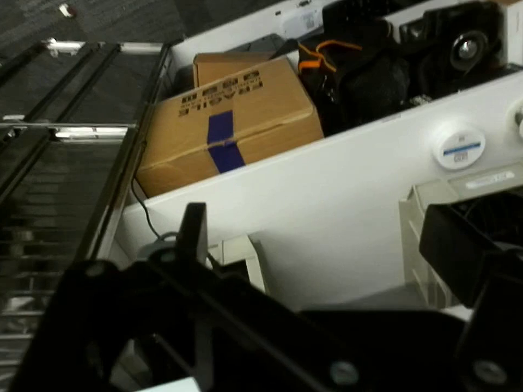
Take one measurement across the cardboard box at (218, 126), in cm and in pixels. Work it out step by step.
Real span: about 31.1 cm
Edges: (144, 153), (307, 95)
Span in pixels = sqrt((307 - 144)^2 + (153 - 95)^2) = 173 px
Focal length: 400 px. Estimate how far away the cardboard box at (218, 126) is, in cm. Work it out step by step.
Distance from the camera = focal length * real span / span in pixels = 400 * 31.1 / 173 = 71.9 cm
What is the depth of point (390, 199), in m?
0.61
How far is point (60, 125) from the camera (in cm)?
77.4
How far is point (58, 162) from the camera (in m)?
0.71
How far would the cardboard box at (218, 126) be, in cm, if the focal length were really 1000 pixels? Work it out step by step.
Distance from the camera = focal length * real span / span in pixels = 1000 * 31.1 / 173 = 179.8 cm
